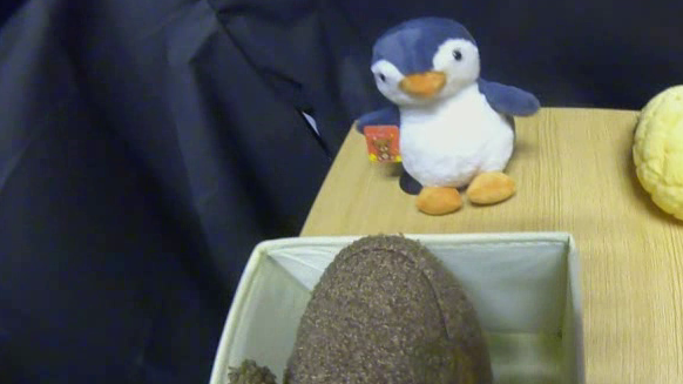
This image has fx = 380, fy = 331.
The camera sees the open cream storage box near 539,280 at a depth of 19 cm.
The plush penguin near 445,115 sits 35 cm from the camera.
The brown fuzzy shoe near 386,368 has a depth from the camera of 11 cm.
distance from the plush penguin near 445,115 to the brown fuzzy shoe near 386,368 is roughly 29 cm
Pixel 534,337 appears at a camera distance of 25 cm.
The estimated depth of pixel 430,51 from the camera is 30 cm.
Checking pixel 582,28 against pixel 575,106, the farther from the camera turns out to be pixel 575,106.
